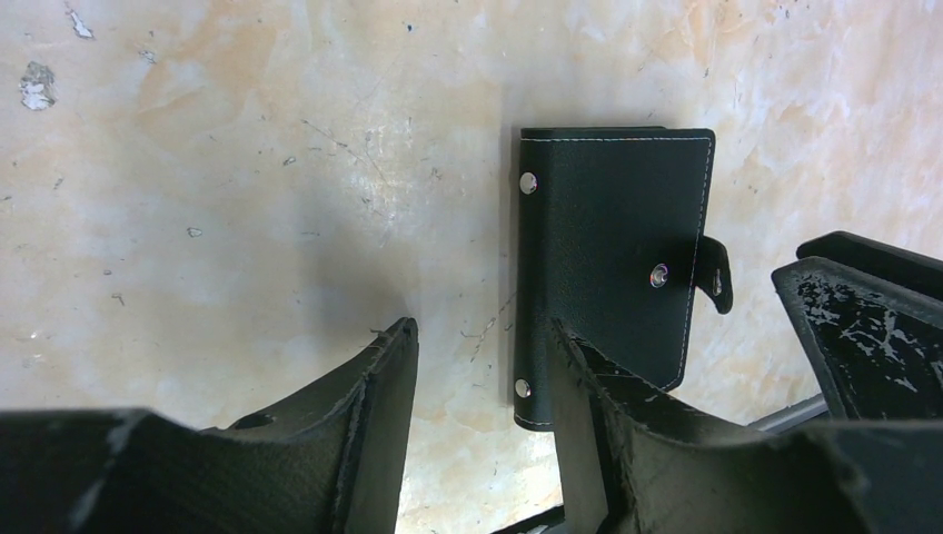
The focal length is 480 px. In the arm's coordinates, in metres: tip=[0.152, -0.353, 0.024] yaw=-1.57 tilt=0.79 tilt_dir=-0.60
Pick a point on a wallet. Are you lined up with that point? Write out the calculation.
Wallet: pixel (617, 253)
Going straight down, the gripper lands at: (457, 315)
Offset right in the image ≈ 0.053 m
Offset up in the image ≈ 0.020 m
Image right, in the arm's axes = (cos(yaw), sin(yaw)) = (cos(-1.57), sin(-1.57)) = (0.001, -1.000)
Image up, in the arm's axes = (-sin(yaw), cos(yaw)) = (1.000, 0.001)
Move = offset right × image right + offset up × image up = 0.053 × (0.001, -1.000) + 0.020 × (1.000, 0.001) = (0.020, -0.053) m
Goal = tip + move = (0.152, -0.353) + (0.020, -0.053) = (0.172, -0.406) m
Length of the move = √(0.020² + (-0.053)²) = 0.057 m
Lined up (within 0.02 m)? 0.057 ≥ 0.02, so no
